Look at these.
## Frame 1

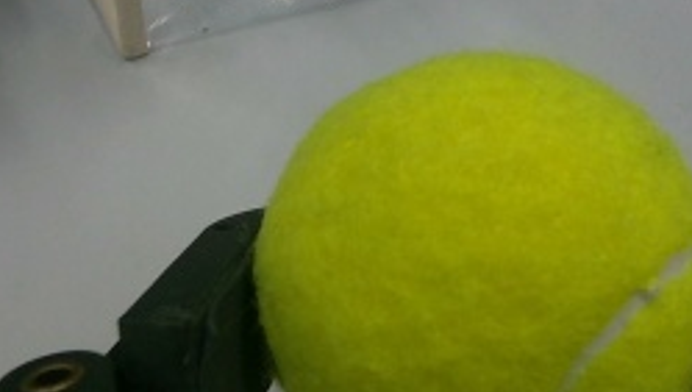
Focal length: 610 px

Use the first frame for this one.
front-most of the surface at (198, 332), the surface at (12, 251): The surface at (198, 332).
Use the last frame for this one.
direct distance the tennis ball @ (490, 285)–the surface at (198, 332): 3.3cm.
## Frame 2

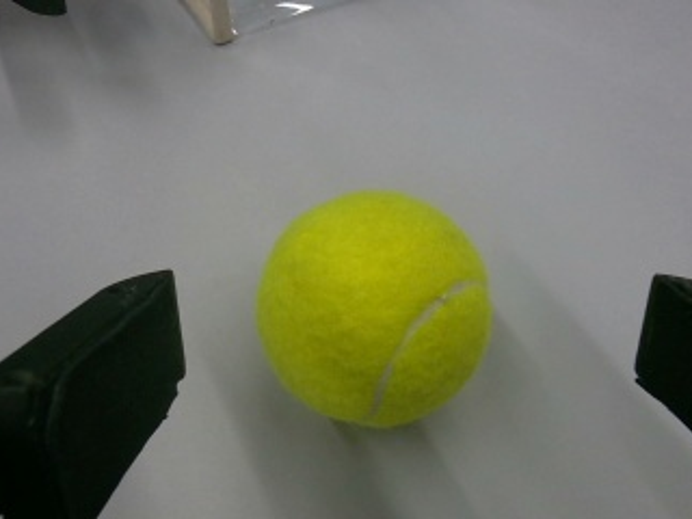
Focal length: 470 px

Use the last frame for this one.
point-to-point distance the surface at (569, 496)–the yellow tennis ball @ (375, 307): 9.4cm.
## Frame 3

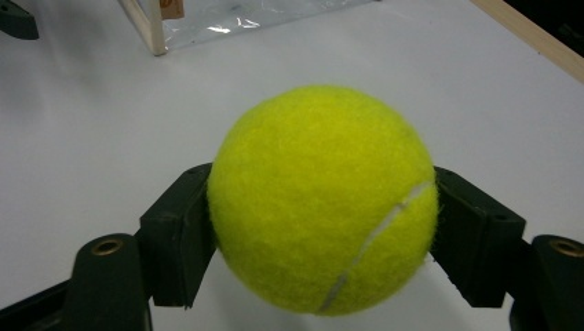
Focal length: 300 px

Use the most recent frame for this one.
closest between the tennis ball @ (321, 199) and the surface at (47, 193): The tennis ball @ (321, 199).
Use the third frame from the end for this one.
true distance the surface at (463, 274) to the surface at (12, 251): 18.5cm.
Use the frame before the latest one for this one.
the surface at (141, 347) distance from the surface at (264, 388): 8.9cm.
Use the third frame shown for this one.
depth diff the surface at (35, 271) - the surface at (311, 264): 8.4cm.
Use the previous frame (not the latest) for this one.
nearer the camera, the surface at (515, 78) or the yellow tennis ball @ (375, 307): The yellow tennis ball @ (375, 307).
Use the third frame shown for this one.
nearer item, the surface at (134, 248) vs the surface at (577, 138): The surface at (134, 248).
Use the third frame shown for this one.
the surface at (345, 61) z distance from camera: 26.8cm.
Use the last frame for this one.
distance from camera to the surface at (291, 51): 26.5cm.
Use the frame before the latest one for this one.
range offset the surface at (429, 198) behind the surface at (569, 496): 5.9cm.
